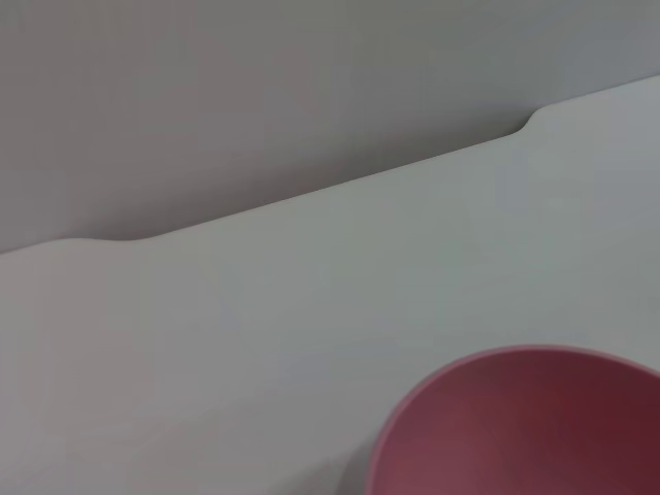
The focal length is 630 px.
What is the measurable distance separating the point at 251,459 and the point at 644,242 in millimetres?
298

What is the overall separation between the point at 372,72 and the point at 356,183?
0.264ft

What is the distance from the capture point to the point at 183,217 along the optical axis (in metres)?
0.453

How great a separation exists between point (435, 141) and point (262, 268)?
208 mm

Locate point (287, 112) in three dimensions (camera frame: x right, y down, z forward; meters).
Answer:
(-0.025, -0.096, 0.438)

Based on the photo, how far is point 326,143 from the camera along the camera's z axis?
18.58 inches

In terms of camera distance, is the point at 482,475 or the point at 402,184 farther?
the point at 402,184

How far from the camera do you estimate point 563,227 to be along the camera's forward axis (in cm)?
43.8

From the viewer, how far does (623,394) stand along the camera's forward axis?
263mm

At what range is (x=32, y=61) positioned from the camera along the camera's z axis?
0.342 m

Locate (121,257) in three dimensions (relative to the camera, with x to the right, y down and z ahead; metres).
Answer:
(-0.130, 0.005, 0.408)

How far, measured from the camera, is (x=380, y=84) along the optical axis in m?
0.460

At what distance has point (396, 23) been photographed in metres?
0.434

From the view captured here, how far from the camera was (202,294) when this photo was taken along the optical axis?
1.258ft

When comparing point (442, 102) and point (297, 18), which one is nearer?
point (297, 18)

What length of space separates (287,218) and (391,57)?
137mm

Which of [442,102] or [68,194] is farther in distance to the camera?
[442,102]
